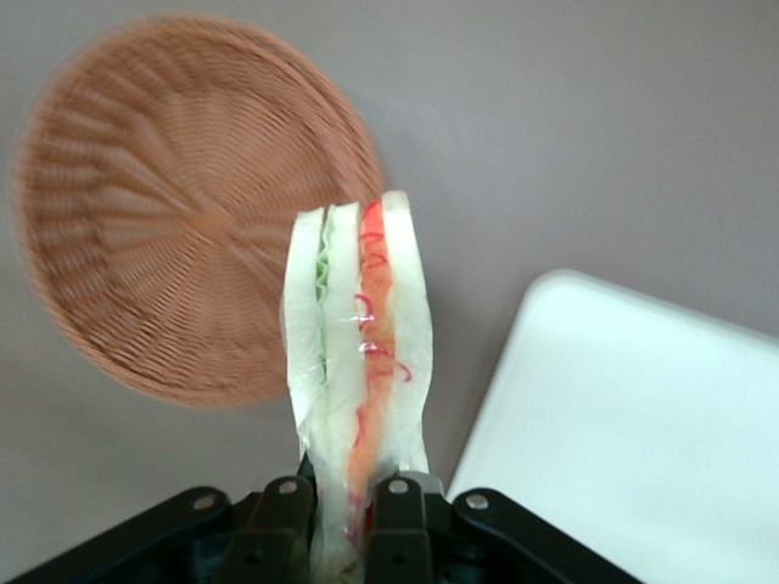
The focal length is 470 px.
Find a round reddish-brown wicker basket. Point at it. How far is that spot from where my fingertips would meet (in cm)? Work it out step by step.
Where the fingertips would meet: at (357, 449), depth ≈ 16.3 cm
Round reddish-brown wicker basket: at (179, 145), depth ≈ 38.8 cm
Forward = object depth − fingertip depth = 38.8 − 16.3 = 22.5 cm
Right of the fingertips ≈ -16.4 cm
Down from the fingertips ≈ -17.9 cm
Straight-line distance = √(forward² + right² + down²) = √(22.5² + (-16.4)² + (-17.9)²) = 33.1 cm
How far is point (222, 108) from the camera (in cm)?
38.0
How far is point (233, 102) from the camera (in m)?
0.378
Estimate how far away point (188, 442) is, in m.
0.449
